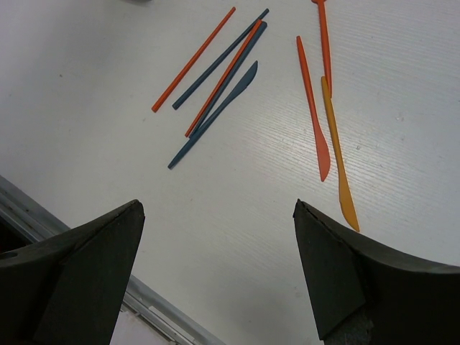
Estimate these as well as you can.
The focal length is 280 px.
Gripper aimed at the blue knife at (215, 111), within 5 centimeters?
Nope
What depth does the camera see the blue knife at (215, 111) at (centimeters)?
38.2 centimeters
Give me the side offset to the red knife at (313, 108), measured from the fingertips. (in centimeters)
Right by 10.7 centimeters
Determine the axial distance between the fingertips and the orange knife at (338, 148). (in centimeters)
15.4 centimeters
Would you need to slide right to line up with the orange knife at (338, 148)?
Yep
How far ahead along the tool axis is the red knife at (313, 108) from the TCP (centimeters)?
20.2 centimeters
